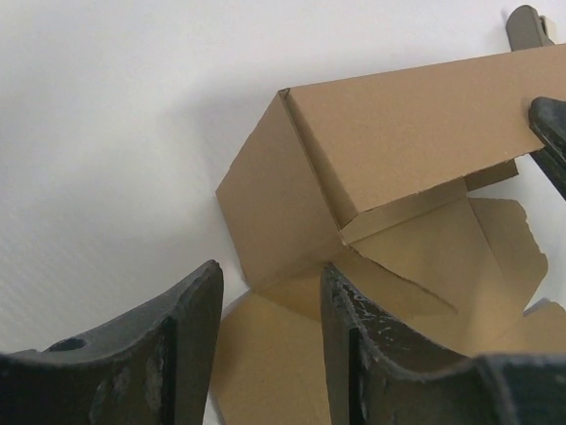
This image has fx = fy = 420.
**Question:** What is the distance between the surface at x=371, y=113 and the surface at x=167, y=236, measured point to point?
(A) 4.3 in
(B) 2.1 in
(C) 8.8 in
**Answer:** A

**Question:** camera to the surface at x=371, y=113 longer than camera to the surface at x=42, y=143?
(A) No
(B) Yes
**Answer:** A

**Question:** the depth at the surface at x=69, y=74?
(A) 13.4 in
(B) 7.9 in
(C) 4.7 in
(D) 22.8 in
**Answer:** B

